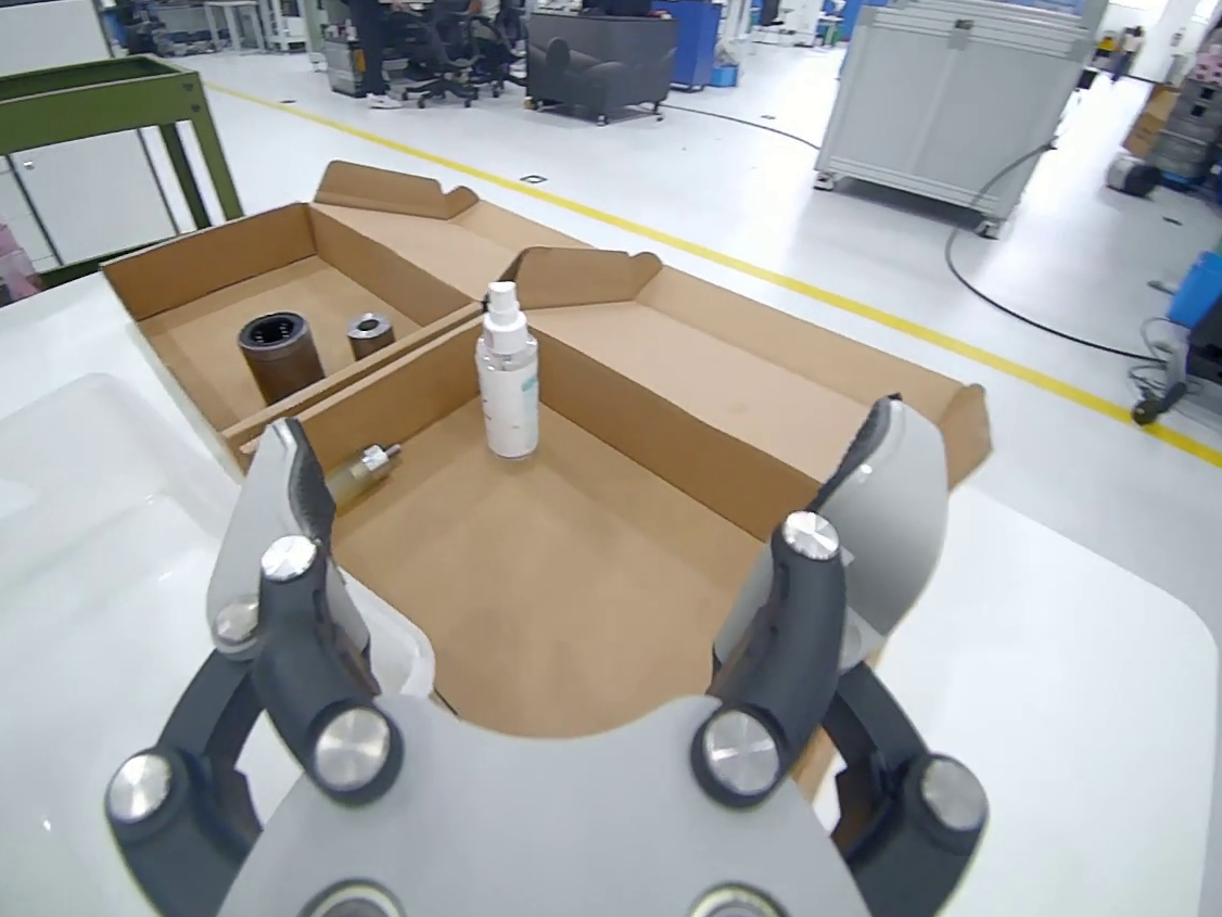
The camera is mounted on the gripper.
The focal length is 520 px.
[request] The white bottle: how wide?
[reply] 3.9 cm
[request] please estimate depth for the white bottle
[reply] 32.6 cm
